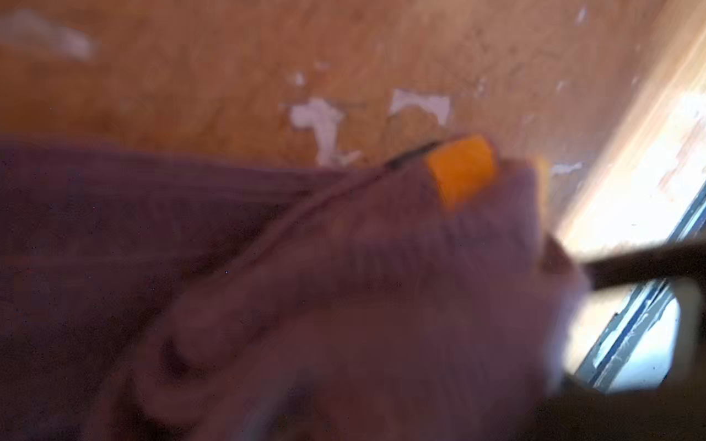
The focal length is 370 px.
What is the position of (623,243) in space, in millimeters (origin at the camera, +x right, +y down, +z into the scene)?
(127, 10, 156)

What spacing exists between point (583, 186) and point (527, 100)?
1.92 inches

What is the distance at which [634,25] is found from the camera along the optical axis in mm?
87

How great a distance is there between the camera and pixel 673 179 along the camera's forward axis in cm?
15.5

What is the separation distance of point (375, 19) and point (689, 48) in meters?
0.13

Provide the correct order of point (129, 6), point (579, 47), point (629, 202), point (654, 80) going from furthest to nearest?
point (629, 202)
point (654, 80)
point (579, 47)
point (129, 6)

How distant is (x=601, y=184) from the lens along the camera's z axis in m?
0.12

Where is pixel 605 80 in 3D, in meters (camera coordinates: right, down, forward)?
(0.069, -0.036, 0.091)

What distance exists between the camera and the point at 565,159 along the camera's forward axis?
0.10m

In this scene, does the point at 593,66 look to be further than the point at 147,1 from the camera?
Yes

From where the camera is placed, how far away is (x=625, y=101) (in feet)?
0.33

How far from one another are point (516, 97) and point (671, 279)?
0.06m

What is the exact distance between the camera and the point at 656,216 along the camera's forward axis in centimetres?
16.3

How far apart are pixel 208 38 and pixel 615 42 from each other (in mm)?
96

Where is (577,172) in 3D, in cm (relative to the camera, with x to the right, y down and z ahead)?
(6.9, -1.4, 10.4)

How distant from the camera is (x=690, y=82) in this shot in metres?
0.12

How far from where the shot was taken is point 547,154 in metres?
0.09

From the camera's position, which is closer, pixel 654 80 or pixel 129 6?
pixel 129 6

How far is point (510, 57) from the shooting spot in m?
0.07

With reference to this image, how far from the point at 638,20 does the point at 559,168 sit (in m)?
0.04

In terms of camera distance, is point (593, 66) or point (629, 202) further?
point (629, 202)

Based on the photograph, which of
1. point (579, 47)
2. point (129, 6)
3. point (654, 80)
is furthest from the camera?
point (654, 80)

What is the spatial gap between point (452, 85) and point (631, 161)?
9.9 cm
